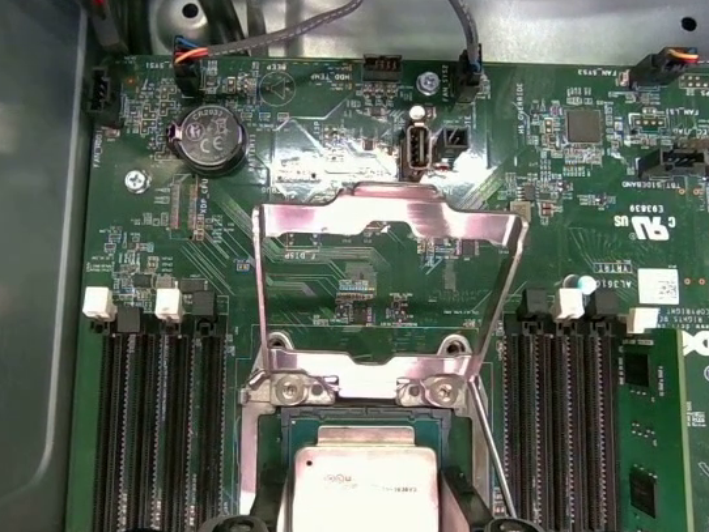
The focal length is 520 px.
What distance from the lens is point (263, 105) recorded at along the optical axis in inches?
6.70

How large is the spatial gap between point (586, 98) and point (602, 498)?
0.128 meters

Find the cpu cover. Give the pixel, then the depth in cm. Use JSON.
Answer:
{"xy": [389, 218], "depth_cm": 16.1}

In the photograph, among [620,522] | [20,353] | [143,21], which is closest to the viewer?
[20,353]

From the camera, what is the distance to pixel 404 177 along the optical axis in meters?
0.169

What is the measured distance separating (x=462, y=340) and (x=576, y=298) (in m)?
0.036

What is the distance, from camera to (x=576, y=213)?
0.171 m

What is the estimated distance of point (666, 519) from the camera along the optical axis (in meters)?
0.136

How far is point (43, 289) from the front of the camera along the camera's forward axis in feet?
0.474

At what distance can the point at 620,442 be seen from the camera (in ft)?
0.513

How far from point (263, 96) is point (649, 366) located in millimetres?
142

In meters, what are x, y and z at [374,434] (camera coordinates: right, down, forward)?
(0.006, 0.050, 0.153)

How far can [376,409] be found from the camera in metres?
0.155

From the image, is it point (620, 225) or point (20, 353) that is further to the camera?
point (620, 225)

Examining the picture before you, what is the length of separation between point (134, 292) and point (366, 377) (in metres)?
0.078

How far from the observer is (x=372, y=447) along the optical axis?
0.151 metres

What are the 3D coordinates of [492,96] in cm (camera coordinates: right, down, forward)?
(4.6, -5.7, 17.5)

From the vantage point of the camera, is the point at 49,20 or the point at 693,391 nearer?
the point at 49,20

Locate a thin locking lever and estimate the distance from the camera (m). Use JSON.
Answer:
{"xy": [500, 475], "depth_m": 0.157}
